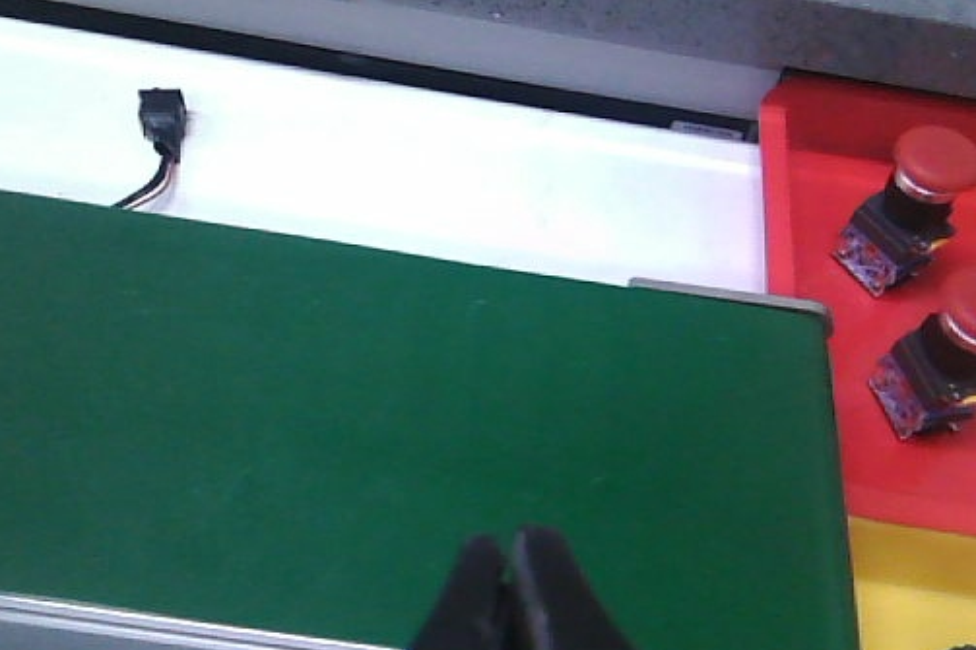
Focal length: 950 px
Prompt: how much do i slide the jaws over and up or down so they're lined up on the red button at (936, 156)
Answer in centimetres. Return JSON. Count right and down as positive.
Response: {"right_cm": 17.7, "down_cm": -0.3}

Prompt: How far is the red button at (936, 156) beyond where the jaws currently end, along the gripper axis, in centimetres? Return JSON.
Response: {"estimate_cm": 31.4}

